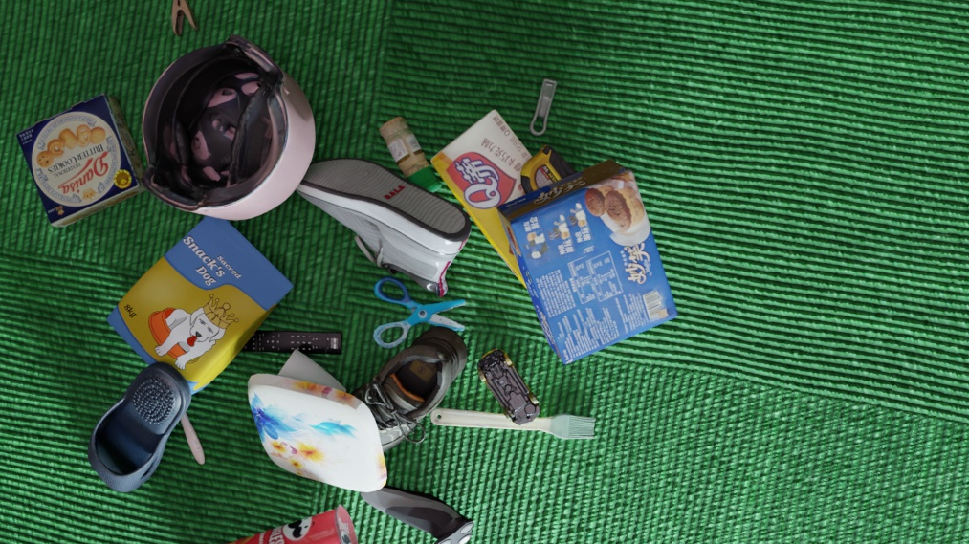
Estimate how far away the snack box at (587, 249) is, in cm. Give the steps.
Opposite edges: (564, 178), (626, 339)
Physical size parallel to the image plane: about 21.0 cm
Size in the image = sqrt((626 - 564)^2 + (339 - 178)^2) = 173 px
Focal length: about 880 px
Distance from the camera = focal length * physical size / size in the image = 880 * 21.0 / 173 = 106.8 cm
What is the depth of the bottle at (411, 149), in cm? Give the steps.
Opposite edges: (388, 120), (430, 192)
Physical size parallel to the image plane: about 11.1 cm
Size in the image = sqrt((430 - 388)^2 + (192 - 120)^2) = 83 px
Distance from the camera = focal length * physical size / size in the image = 880 * 11.1 / 83 = 117.7 cm
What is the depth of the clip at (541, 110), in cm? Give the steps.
Opposite edges: (549, 79), (536, 136)
Physical size parallel to the image plane: about 7.7 cm
Size in the image = sqrt((549 - 536)^2 + (136 - 79)^2) = 58 px
Distance from the camera = focal length * physical size / size in the image = 880 * 7.7 / 58 = 116.8 cm
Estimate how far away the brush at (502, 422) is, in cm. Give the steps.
Opposite edges: (431, 419), (594, 428)
Physical size parallel to the image plane: about 21.8 cm
Size in the image = sqrt((594 - 431)^2 + (428 - 419)^2) = 163 px
Distance from the camera = focal length * physical size / size in the image = 880 * 21.8 / 163 = 117.7 cm
